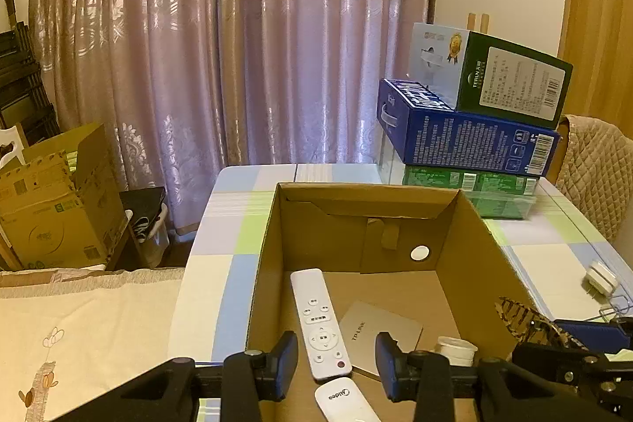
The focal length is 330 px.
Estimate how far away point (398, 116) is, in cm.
46.4
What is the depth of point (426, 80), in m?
0.52
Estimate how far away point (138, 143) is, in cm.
129.5
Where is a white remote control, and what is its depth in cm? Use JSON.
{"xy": [327, 355], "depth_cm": 31.4}
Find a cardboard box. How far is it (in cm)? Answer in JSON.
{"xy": [481, 74], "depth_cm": 38.0}
